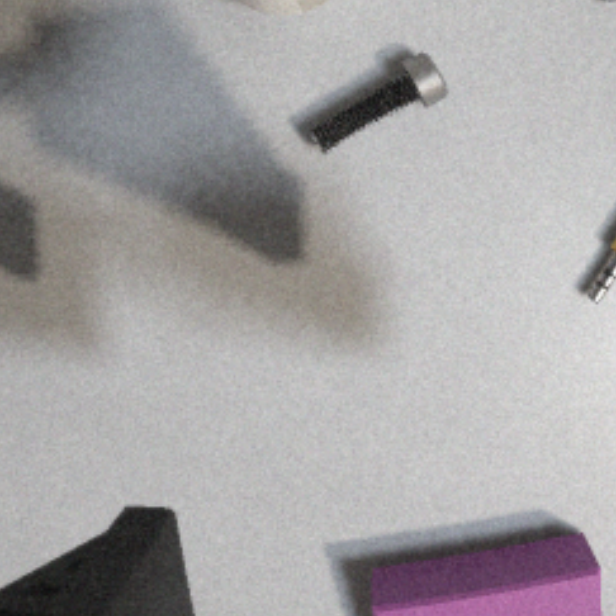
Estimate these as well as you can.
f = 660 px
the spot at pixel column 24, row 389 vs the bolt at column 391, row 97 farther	The spot at pixel column 24, row 389
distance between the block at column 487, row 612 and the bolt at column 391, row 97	5 inches
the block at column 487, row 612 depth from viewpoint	6 inches
